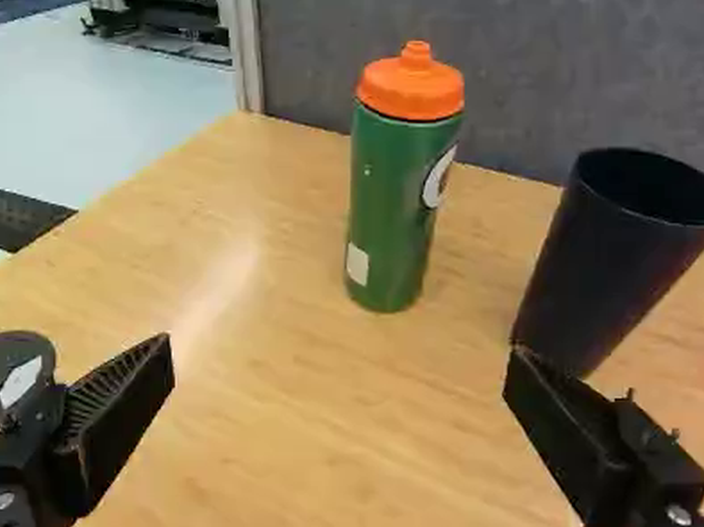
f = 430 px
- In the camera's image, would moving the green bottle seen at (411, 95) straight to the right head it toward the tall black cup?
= yes
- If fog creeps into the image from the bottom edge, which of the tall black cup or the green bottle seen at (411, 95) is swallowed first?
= the tall black cup
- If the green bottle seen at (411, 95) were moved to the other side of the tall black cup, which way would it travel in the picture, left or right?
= right
